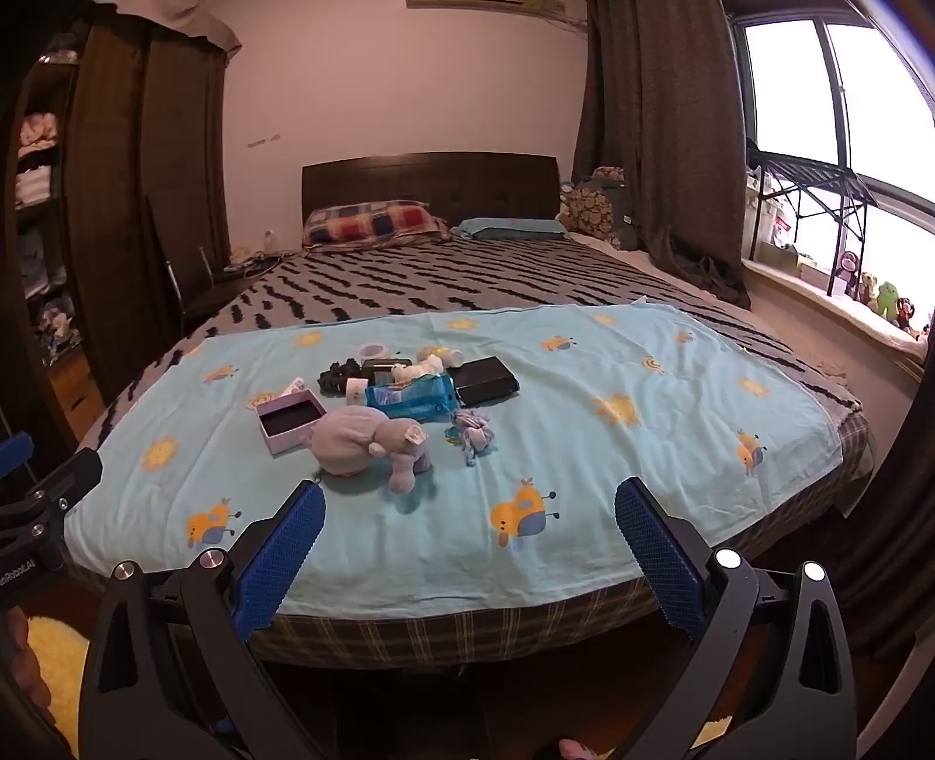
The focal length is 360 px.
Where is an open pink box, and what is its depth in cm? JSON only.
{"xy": [290, 419], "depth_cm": 38.7}
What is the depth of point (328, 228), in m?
1.453
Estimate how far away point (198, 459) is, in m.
0.328
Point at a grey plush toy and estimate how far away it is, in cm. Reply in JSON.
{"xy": [368, 438], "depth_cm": 29.6}
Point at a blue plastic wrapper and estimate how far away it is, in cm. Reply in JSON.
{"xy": [412, 397], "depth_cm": 38.8}
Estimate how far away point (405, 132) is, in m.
1.645
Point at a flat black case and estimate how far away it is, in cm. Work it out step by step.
Pixel: (486, 381)
Opposite edges: (455, 391), (511, 372)
Size in the image = sqrt((511 - 455)**2 + (391 - 372)**2) = 59 px
Real size ~ 7.0 cm
Distance from the camera = focal length * real size / size in the image = 360 * 7.0 / 59 = 42.7 cm
